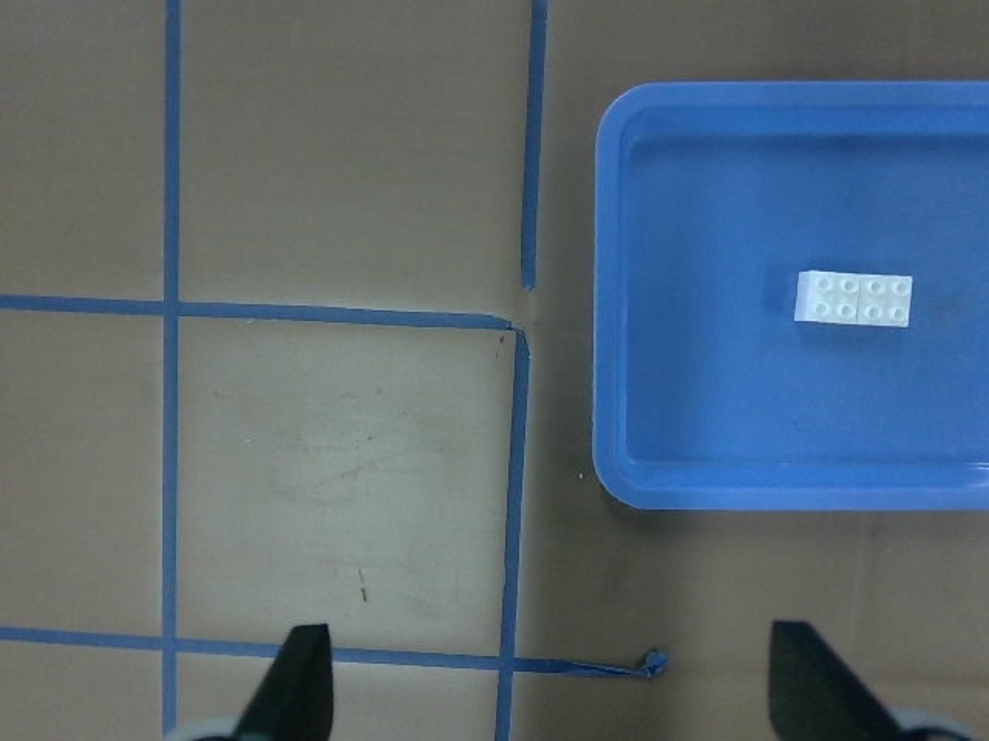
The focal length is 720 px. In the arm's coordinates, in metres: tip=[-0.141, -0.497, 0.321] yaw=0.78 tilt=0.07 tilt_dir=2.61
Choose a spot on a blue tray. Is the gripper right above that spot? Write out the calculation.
Blue tray: at (736, 186)
Going straight down, the gripper lands at: (529, 434)
Gap right in the picture ≈ 0.138 m
Gap up in the picture ≈ 0.162 m
Picture right, in the arm's axes = (cos(yaw), sin(yaw)) = (cos(0.78), sin(0.78)) = (0.711, 0.703)
Picture up, in the arm's axes = (-sin(yaw), cos(yaw)) = (-0.703, 0.711)
Move = gap right × picture right + gap up × picture up = 0.138 × (0.711, 0.703) + 0.162 × (-0.703, 0.711) = (-0.016, 0.212) m
New position = tip + move = (-0.141, -0.497) + (-0.016, 0.212) = (-0.157, -0.285) m
Distance to move = √((-0.016)² + 0.212²) = 0.213 m
Lined up (within 0.02 m)? 0.213 ≥ 0.02, so no
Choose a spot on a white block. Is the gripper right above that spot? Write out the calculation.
White block: at (829, 297)
Going straight down, the gripper lands at: (529, 434)
Gap right in the picture ≈ 0.190 m
Gap up in the picture ≈ 0.087 m
Picture right, in the arm's axes = (cos(yaw), sin(yaw)) = (cos(0.78), sin(0.78)) = (0.711, 0.703)
Picture up, in the arm's axes = (-sin(yaw), cos(yaw)) = (-0.703, 0.711)
Move = gap right × picture right + gap up × picture up = 0.190 × (0.711, 0.703) + 0.087 × (-0.703, 0.711) = (0.074, 0.195) m
New position = tip + move = (-0.141, -0.497) + (0.074, 0.195) = (-0.067, -0.302) m
Distance to move = √(0.074² + 0.195²) = 0.209 m
Lined up (within 0.02 m)? 0.209 ≥ 0.02, so no
